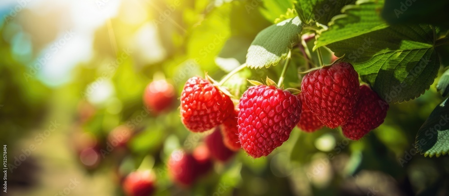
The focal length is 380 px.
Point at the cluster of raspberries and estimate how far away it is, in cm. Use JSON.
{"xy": [284, 110], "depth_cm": 12.4}
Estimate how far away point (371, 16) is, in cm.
10.3
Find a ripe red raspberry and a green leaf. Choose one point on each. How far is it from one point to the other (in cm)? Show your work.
Ripe red raspberry: pixel (266, 118), depth ≈ 12.7 cm
Green leaf: pixel (393, 60), depth ≈ 12.2 cm
Gap in the image plane ≈ 4.5 cm
Depth gap = 12.7 - 12.2 = 0.5 cm
Total distance = sqrt(gap in the image plane^2 + depth gap^2) = sqrt(4.5^2 + 0.5^2) = 4.5 cm
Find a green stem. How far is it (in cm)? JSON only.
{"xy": [284, 68], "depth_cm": 13.4}
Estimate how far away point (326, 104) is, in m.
0.12
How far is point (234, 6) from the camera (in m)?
0.17
